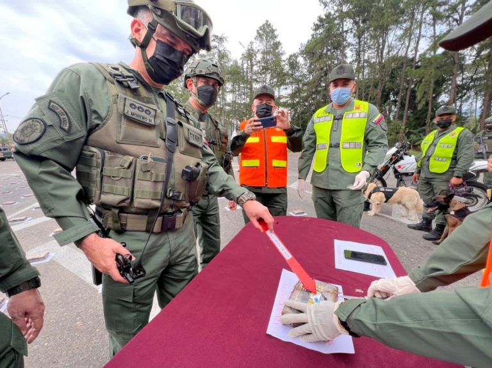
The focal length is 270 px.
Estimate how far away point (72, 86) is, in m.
0.76
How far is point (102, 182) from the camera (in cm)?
78.2
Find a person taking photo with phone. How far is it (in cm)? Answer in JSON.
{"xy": [266, 152], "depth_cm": 182.6}
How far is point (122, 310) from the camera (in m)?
0.88
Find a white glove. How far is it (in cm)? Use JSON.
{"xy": [314, 321], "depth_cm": 64.5}
